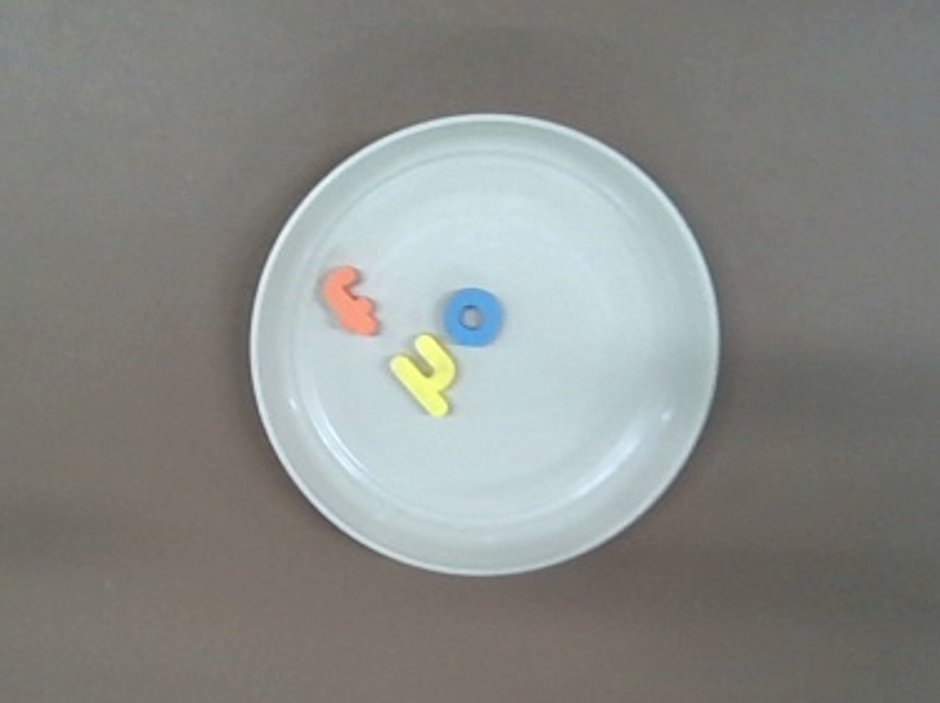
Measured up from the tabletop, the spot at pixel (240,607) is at 0.000 meters.
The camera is 0.429 meters above the tabletop.
